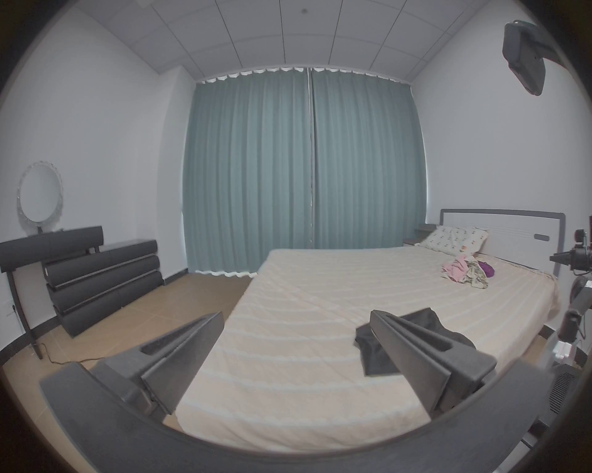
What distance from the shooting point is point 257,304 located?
0.563 metres

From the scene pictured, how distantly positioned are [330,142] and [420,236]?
1.746 meters

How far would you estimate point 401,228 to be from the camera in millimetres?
1898

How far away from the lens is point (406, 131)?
169.0 centimetres

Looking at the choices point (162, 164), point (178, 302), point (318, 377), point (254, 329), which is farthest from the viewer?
point (162, 164)

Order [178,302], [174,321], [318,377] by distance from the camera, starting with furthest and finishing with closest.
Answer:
[178,302] > [174,321] > [318,377]

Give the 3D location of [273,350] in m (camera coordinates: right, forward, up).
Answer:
(-0.054, 0.348, -0.286)

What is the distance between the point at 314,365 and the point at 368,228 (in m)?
1.857

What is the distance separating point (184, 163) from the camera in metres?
1.765

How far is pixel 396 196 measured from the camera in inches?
72.21

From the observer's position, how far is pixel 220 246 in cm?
192.9

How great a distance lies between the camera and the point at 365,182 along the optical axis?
181.6cm

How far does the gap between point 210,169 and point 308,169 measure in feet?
4.052

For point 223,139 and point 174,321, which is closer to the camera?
point 174,321

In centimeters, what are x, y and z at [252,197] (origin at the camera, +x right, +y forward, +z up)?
(-52.1, 185.2, 47.2)

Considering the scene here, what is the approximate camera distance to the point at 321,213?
6.119ft

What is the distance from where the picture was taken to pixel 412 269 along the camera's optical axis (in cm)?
87.9

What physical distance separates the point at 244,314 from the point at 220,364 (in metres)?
0.212

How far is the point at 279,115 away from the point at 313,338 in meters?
2.243

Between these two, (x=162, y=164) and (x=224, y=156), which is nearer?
(x=162, y=164)

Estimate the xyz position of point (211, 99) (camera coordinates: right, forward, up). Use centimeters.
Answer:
(-119.3, 165.5, 193.8)

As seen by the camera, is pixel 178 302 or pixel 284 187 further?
pixel 284 187

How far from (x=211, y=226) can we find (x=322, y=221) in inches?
54.85
